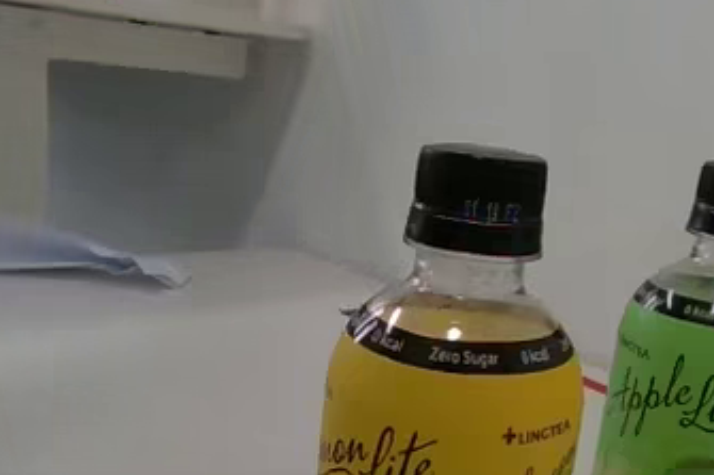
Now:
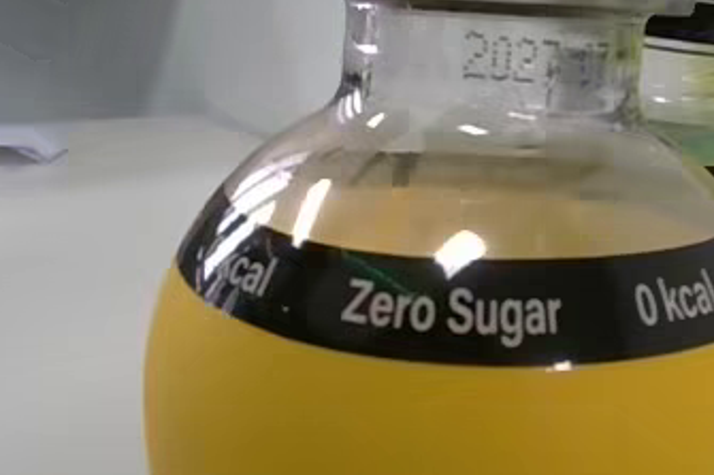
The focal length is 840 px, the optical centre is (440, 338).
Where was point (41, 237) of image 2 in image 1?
[190, 351]
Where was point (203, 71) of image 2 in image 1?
[298, 211]
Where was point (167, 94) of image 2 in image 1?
[263, 230]
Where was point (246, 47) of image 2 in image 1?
[338, 193]
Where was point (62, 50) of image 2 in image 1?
[169, 190]
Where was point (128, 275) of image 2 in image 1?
[267, 383]
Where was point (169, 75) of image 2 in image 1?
[266, 214]
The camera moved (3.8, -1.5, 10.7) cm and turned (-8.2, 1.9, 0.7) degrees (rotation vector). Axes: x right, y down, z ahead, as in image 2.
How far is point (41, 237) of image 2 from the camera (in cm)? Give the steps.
In image 1: (190, 351)
Lens distortion: small
Without the rotation = (190, 351) rotated by (8.2, -1.9, -0.7) degrees = (157, 233)
Shift in x = 157 - 41 = 116 px
Pixels from centre = 157 - 440 = -283 px
Depth = (focal length * move right - pixels from centre * move ahead) / shift = (840 * 3.8 - (-283) * 10.7) / 116 = (3192 - (-3028.1)) / 116 = 6220.1 / 116 = 53.6 cm
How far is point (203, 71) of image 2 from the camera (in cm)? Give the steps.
In image 1: (298, 211)
Lens distortion: small
Without the rotation = (298, 211) rotated by (8.2, -1.9, -0.7) degrees = (262, 85)
Shift in x = 262 - 203 = 59 px
Pixels from centre = 262 - 440 = -178 px
Depth = (focal length * move right - pixels from centre * move ahead) / shift = (840 * 3.8 - (-178) * 10.7) / 59 = (3192 - (-1904.6)) / 59 = 5096.6 / 59 = 86.4 cm
